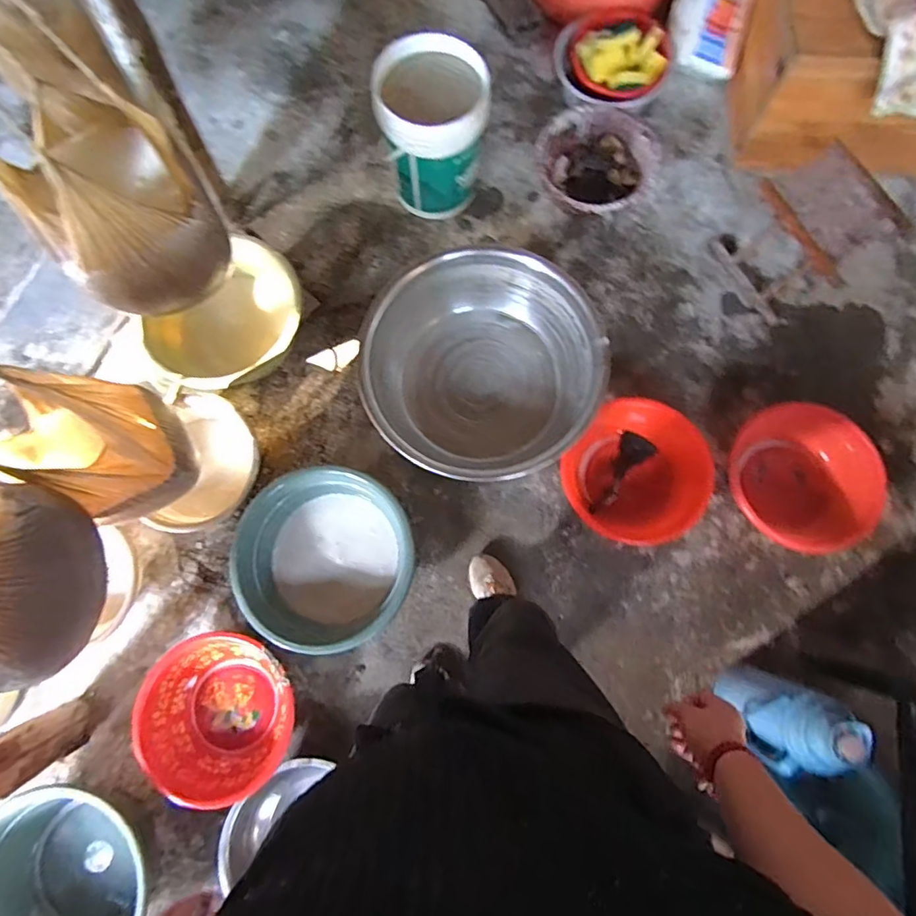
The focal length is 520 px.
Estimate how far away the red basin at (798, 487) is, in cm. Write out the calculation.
Opposite edges: (727, 478), (887, 478)
Physical size: about 42.3 cm
Size in pixels = 887 - 727 = 160 px
Depth = focal length * physical size / size in pixels = 520 * 42.3 / 160 = 137.5 cm
